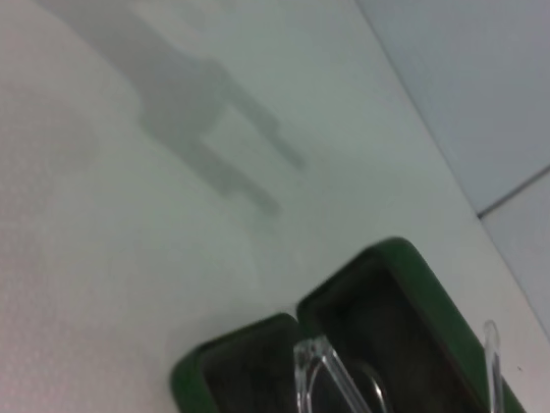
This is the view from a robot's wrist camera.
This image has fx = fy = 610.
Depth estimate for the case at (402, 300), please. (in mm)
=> 225mm.
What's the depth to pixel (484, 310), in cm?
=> 44.3cm.
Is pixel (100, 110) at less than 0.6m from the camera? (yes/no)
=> Yes.
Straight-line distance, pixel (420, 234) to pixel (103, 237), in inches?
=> 10.3in.
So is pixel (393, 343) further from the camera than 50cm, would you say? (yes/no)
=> No.
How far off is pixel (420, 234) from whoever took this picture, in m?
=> 0.448m.
